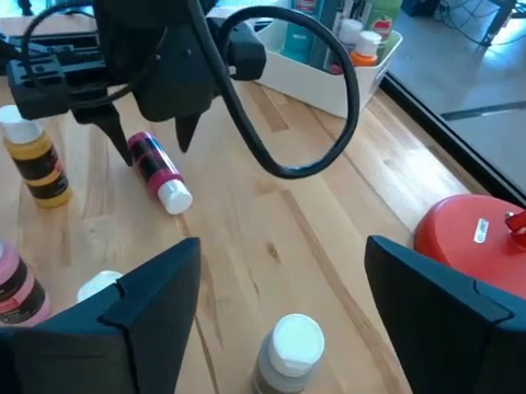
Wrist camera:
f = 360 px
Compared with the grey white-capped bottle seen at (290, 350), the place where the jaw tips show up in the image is higher.
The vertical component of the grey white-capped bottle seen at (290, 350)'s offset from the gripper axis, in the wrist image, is 7.9 cm down.
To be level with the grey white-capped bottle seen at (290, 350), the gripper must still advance 4.1 cm.
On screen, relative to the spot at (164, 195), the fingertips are lower.
